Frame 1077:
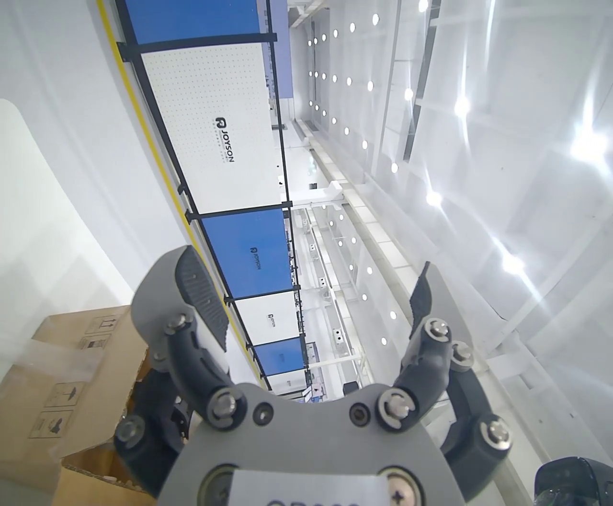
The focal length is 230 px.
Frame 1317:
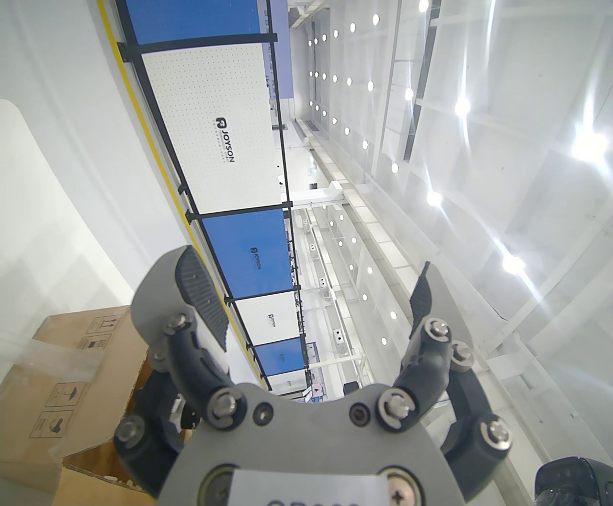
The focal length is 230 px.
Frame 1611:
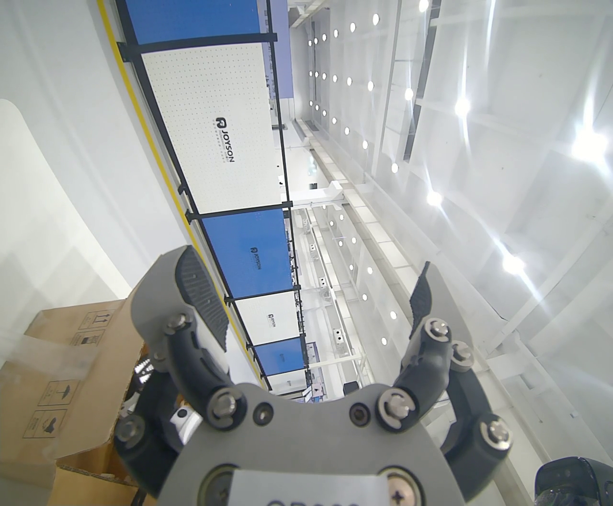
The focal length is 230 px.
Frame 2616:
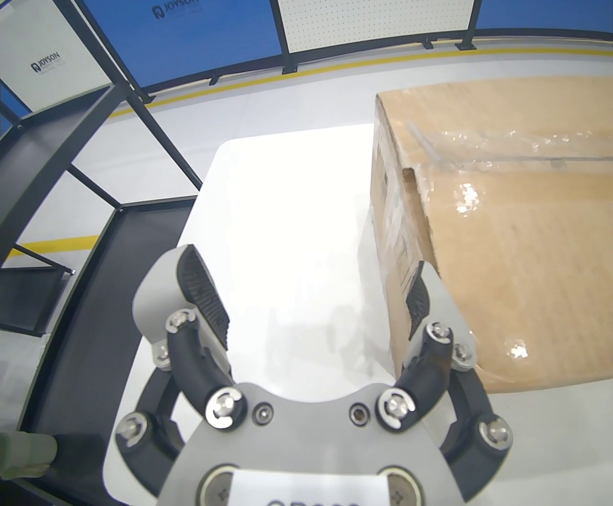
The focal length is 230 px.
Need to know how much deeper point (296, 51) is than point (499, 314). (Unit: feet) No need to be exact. 6 ft
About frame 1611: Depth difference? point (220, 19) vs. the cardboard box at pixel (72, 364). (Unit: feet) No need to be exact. 4 ft
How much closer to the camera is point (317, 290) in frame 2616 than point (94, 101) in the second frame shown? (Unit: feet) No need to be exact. 3 ft
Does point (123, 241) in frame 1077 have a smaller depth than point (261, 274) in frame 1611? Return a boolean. true
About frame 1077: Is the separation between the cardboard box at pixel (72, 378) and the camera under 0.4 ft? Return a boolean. false
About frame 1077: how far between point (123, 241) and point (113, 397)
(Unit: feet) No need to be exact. 5 ft
